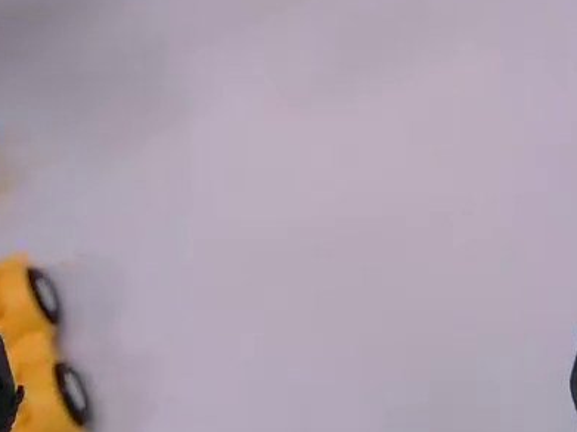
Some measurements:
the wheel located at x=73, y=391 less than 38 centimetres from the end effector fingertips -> Yes
